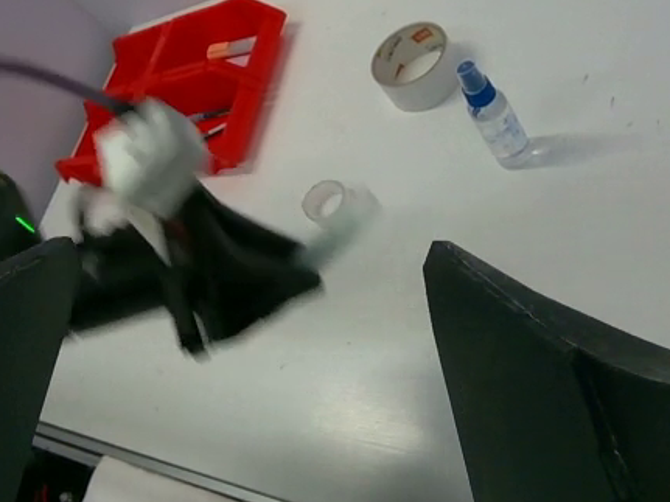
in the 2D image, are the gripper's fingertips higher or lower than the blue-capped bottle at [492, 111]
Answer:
Lower
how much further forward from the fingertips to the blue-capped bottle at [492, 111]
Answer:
Approx. 10.7 inches
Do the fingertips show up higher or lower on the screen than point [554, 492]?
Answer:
Higher
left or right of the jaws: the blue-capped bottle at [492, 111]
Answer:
Right
